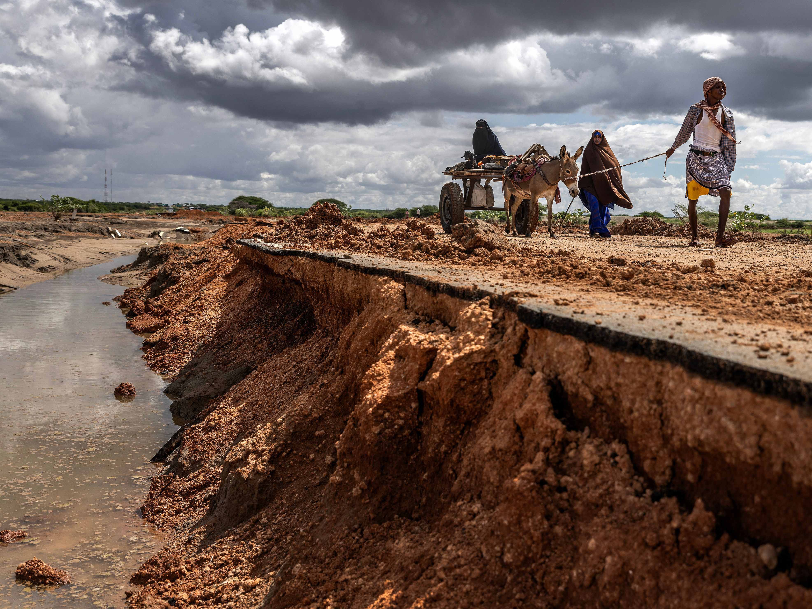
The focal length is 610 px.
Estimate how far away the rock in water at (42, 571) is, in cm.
395.1
